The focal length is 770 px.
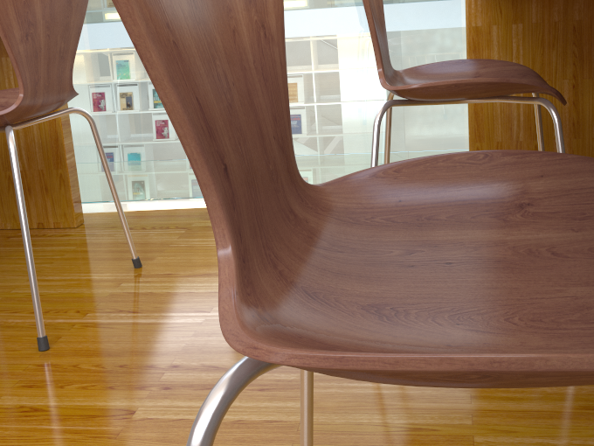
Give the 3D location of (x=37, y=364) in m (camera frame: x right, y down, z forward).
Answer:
(-0.42, 0.23, 1.28)

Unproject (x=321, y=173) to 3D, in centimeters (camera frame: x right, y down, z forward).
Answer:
(7, -13, 209)

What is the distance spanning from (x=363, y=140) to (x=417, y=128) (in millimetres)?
147

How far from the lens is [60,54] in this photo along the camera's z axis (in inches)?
56.5

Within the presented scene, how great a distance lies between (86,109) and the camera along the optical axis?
83.2 inches

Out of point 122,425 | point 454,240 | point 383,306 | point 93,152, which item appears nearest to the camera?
point 383,306

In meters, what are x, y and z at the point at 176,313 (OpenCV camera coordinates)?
(-0.22, 0.16, 1.44)

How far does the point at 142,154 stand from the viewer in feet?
6.99

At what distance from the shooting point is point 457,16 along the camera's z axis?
76.3 inches

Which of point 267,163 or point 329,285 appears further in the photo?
point 267,163

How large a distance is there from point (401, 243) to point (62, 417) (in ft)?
2.42

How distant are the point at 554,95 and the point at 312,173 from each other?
937 mm

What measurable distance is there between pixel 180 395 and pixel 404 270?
0.72 m

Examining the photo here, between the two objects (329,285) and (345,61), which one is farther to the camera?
(345,61)

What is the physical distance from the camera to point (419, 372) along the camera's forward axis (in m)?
0.29

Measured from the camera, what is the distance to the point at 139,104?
209cm

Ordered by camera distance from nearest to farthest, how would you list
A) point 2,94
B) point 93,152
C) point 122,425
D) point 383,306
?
point 383,306 → point 122,425 → point 2,94 → point 93,152

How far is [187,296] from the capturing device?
1.51 m

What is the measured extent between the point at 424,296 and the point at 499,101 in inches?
39.3

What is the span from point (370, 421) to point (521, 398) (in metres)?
0.21

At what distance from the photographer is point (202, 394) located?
3.71 ft

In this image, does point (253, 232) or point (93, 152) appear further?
point (93, 152)

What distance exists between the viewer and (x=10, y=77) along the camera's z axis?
1.98 meters
